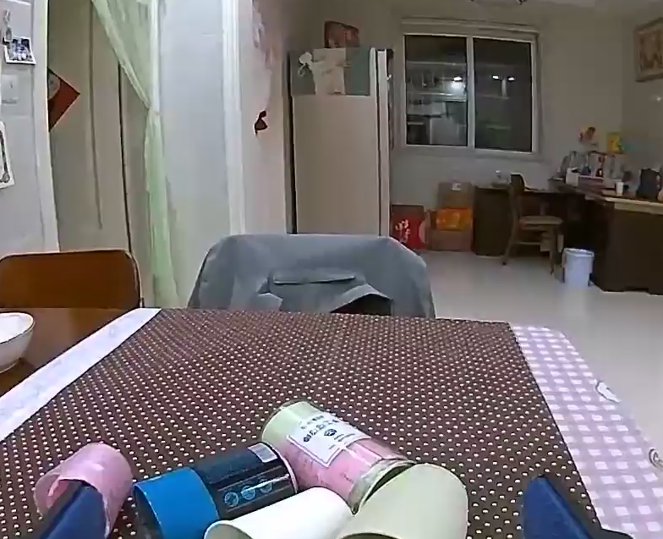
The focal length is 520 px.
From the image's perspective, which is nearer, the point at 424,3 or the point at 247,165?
the point at 247,165

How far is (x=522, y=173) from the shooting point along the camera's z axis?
4.863m

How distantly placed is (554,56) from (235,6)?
11.598 feet

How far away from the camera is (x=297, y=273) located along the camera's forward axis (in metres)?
1.117

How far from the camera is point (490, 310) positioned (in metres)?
3.131

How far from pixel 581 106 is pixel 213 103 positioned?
380.4 centimetres

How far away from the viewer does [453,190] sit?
16.159ft

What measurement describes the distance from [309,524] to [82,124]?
8.135 feet

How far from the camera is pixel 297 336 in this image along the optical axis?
30.34 inches

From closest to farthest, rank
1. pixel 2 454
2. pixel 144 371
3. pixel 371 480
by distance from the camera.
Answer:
pixel 371 480, pixel 2 454, pixel 144 371

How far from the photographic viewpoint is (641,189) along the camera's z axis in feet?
11.811

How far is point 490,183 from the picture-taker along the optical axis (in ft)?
16.185

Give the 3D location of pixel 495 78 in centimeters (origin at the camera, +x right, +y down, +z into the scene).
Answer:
(160.5, -190.7, 473.4)

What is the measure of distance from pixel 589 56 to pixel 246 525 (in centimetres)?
538.6

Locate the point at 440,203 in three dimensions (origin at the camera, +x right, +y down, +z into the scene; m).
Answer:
(1.056, -0.657, 5.019)

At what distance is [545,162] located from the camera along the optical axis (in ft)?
15.737

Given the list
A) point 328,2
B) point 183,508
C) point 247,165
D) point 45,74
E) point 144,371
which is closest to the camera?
point 183,508

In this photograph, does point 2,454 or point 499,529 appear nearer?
point 499,529

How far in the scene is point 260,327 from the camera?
2.658ft

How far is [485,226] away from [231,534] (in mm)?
4597

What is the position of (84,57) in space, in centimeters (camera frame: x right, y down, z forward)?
(-117.8, -107.4, 221.0)

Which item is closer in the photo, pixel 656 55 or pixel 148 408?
pixel 148 408

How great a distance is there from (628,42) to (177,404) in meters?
5.178
